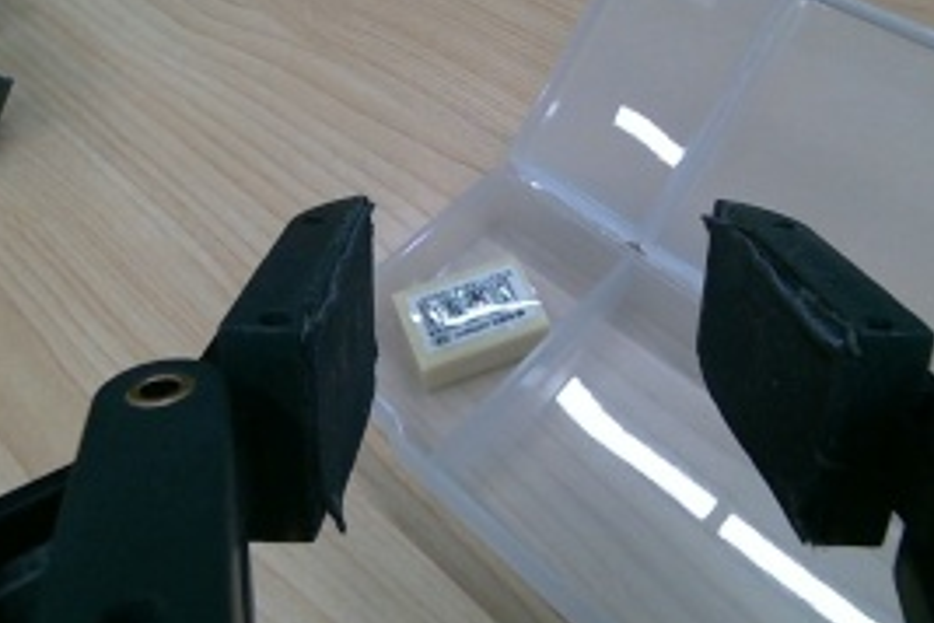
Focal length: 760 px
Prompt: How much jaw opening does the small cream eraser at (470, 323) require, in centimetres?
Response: 3.3 cm

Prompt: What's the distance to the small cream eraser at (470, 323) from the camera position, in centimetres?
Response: 18.7 cm

